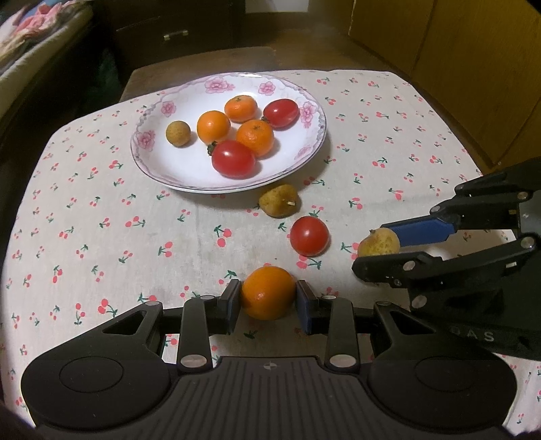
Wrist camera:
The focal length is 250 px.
Query: What's the range from the camera to the red tomato at 308,236?
Result: 176 millimetres
Query: I need the actual distance from the cherry-print cloth at 104,240 to the flowered white plate at 185,168, not the on-screen one.
Result: 99 millimetres
Query: What's the minimum gripper opening that fits around the red tomato at 308,236?
Result: 29 millimetres
